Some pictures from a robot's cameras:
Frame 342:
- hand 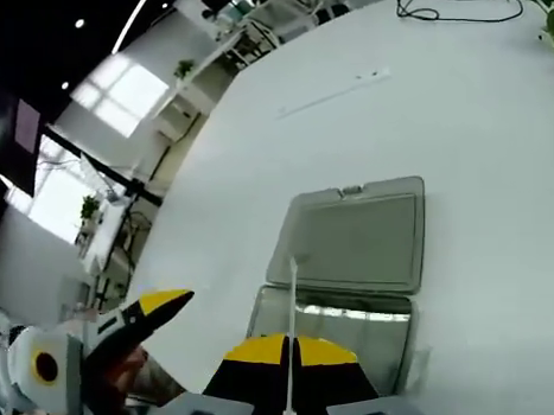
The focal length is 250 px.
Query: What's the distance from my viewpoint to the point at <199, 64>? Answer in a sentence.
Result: That's 3.48 m.
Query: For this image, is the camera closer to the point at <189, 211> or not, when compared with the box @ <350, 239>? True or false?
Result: false
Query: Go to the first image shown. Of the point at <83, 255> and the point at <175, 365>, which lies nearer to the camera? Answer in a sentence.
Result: The nearer one is the point at <175, 365>.
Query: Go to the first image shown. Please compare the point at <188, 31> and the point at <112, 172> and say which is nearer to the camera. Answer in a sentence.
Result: The point at <112, 172> is nearer the lens.
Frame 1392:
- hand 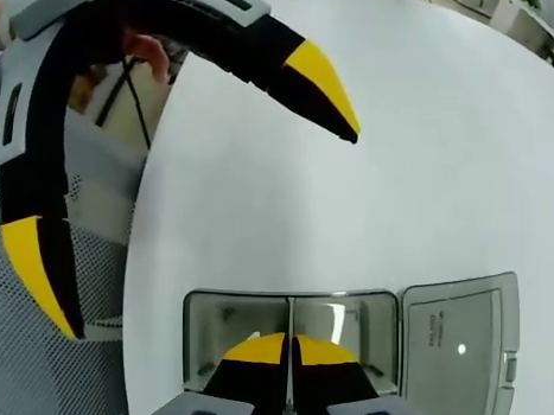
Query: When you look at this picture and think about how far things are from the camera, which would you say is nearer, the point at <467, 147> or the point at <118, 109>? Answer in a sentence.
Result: The nearer one is the point at <467, 147>.
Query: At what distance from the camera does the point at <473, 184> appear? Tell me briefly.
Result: Approximately 0.18 m.
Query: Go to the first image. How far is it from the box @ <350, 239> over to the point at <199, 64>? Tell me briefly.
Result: Close to 4.23 m.
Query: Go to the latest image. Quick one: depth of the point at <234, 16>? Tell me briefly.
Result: About 0.08 m from the camera.
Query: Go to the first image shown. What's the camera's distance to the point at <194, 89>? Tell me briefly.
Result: 3.29 m, roughly.
